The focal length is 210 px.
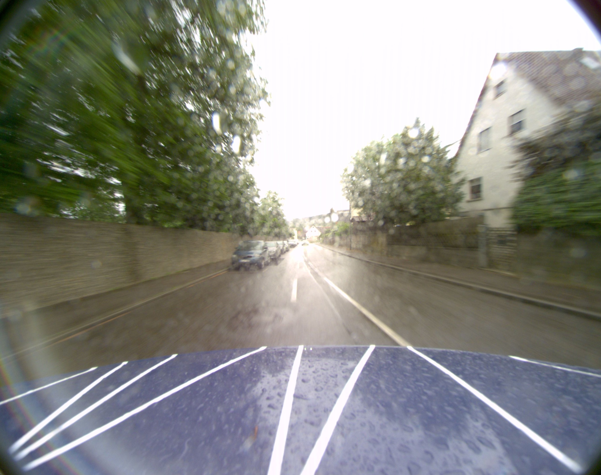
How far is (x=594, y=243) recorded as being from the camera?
200 inches

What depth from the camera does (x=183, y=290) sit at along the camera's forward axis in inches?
273

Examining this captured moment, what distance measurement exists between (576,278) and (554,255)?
0.71 m

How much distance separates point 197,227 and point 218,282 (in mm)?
7340

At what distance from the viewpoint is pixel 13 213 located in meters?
4.33

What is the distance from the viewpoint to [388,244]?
1554 cm

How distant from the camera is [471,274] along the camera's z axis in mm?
8223

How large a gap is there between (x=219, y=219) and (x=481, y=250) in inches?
585

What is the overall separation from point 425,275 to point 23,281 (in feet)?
38.9

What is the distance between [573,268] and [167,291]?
11563 mm

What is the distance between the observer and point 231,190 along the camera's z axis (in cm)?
1543

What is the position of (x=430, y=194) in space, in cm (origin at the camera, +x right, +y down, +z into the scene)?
(655, -227, 1071)

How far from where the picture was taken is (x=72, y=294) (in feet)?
18.5

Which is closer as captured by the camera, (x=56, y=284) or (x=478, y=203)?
(x=56, y=284)

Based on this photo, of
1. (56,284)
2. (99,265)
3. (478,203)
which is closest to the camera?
(56,284)

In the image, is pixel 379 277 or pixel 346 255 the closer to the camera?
pixel 379 277

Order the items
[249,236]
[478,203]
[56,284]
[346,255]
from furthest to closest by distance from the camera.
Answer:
[249,236] > [346,255] > [478,203] > [56,284]

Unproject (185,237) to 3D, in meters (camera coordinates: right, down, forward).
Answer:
(-6.15, -0.12, 11.15)

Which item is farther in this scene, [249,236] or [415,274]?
[249,236]

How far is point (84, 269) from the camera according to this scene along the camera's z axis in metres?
6.00

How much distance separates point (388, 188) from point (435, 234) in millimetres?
3871

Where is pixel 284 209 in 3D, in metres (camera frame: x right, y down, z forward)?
(-3.67, -6.39, 44.06)
